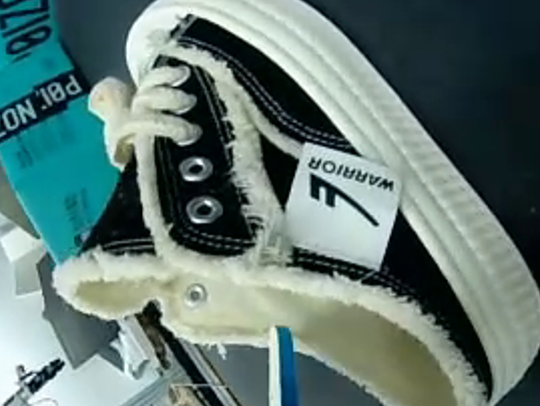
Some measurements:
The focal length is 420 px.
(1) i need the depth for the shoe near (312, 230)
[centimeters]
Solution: 13.3 cm
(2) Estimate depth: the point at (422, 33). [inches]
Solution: 5.4 in
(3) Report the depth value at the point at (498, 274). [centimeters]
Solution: 13.4 cm
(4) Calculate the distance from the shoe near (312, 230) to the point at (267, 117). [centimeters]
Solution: 4.9 cm
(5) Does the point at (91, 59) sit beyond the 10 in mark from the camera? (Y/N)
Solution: Y
